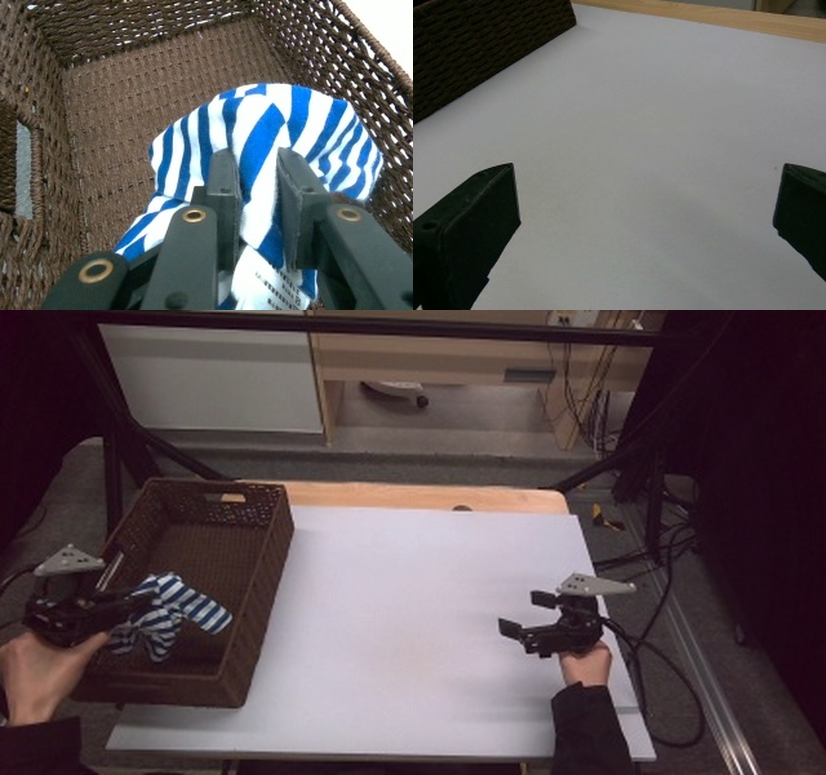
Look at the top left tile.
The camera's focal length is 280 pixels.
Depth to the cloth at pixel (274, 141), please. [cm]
9.6
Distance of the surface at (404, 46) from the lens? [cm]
32.6
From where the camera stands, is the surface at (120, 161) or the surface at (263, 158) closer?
surface at (263, 158)
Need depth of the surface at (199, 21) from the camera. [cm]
35.4
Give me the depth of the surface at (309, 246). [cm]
7.6
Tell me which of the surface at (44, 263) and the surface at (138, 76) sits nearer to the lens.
surface at (44, 263)
